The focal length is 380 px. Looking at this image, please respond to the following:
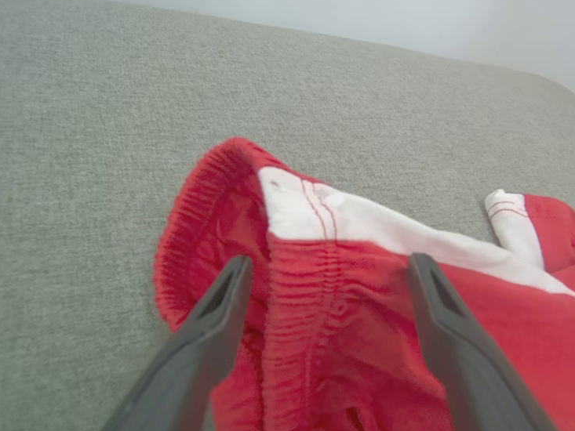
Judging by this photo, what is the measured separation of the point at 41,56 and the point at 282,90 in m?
0.128

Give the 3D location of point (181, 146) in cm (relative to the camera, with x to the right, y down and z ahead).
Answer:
(-5.0, -3.2, 19.1)

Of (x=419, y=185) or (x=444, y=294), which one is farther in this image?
(x=419, y=185)

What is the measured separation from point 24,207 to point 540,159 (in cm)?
37.0

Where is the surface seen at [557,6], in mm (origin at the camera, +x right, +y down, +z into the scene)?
(445, -348, 611)

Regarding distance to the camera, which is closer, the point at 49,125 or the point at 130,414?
the point at 130,414

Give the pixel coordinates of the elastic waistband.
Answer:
[294, 302]

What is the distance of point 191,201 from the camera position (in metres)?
0.141

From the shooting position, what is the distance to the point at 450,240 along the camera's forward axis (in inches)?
5.07

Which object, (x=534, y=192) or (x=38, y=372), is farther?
(x=534, y=192)

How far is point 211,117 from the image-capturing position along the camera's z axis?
0.213 metres

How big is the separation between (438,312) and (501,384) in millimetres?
21

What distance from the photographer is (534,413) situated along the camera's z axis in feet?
0.185

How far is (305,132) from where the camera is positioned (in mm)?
232

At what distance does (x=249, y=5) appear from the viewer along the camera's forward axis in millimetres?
487

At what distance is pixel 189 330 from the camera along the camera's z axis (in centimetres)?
8.2

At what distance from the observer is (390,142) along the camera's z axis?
0.256m

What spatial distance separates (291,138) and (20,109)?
0.126 m
